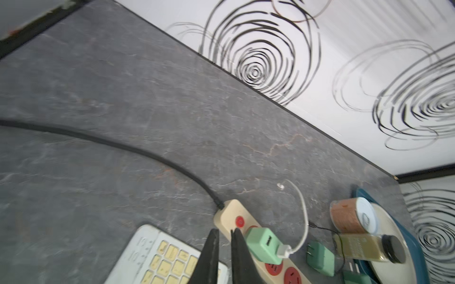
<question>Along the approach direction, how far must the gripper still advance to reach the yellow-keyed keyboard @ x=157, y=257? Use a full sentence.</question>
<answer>For the fingertips to be even with the yellow-keyed keyboard @ x=157, y=257, the arm must advance 6.2cm.</answer>
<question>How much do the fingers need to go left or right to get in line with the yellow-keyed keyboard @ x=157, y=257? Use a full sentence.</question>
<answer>The lateral move that lines the hand up with the yellow-keyed keyboard @ x=157, y=257 is 9.1cm to the left.</answer>
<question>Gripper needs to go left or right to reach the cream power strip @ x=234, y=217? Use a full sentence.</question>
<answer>To grasp the cream power strip @ x=234, y=217, the jaws have to slide right.</answer>
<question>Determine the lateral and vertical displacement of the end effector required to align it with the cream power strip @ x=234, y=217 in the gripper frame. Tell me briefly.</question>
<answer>Move 1.4cm to the right and 12.4cm down.</answer>
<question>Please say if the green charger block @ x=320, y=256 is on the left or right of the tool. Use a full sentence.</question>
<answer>Aligning the TCP with the green charger block @ x=320, y=256 requires a shift to the right.</answer>
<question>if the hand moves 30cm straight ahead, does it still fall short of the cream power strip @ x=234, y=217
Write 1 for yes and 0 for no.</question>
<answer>0</answer>
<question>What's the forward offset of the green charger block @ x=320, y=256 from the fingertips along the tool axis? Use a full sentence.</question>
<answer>Along the tool axis, the green charger block @ x=320, y=256 sits beyond the tool tip by 11.6cm.</answer>
